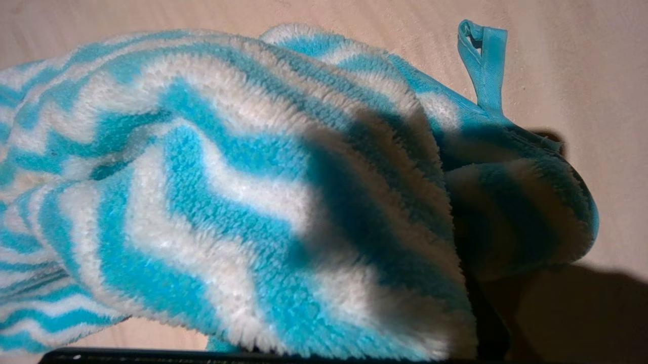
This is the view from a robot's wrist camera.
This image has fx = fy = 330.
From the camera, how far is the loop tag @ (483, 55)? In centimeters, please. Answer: 13.9 cm.
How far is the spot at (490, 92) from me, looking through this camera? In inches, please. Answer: 5.6 in.
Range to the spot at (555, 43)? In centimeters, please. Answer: 13.4 cm.
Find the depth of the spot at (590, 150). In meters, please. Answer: 0.133 m.
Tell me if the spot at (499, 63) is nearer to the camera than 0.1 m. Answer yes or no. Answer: No.
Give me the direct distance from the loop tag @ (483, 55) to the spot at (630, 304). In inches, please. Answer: 4.6 in.
